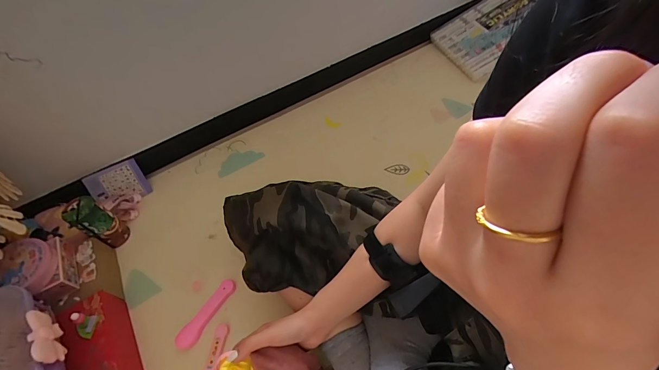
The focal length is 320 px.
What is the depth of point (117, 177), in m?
0.716
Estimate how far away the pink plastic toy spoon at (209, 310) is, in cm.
55.6
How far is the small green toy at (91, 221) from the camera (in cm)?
63.1
